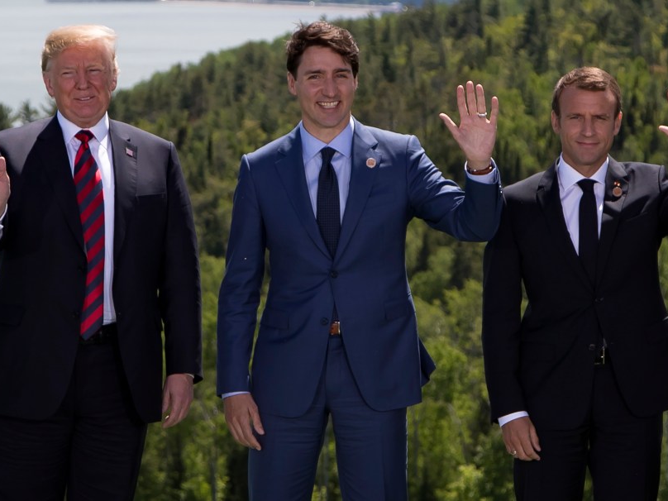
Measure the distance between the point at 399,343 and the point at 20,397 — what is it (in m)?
1.69

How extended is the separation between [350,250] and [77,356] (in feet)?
4.18

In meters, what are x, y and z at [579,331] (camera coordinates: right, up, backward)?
(1.11, -0.37, -10.76)

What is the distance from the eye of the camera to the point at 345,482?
10.6 meters

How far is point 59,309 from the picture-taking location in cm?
1020

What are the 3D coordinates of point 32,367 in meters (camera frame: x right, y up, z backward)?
(-1.30, -0.50, -10.26)

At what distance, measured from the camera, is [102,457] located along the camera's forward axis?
10.3 m

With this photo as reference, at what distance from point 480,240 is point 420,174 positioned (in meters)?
0.44

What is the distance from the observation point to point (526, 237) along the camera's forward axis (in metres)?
10.9

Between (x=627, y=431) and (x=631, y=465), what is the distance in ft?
0.56

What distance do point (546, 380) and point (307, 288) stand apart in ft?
3.96

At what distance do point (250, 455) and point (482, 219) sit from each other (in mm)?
1674

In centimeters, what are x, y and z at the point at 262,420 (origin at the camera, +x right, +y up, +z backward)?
(-32, -76, -1062)

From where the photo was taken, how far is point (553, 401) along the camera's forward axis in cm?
1074

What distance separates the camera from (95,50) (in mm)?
10370

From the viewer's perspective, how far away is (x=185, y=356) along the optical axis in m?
10.7

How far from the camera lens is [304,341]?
1048 centimetres

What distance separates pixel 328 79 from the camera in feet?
34.2
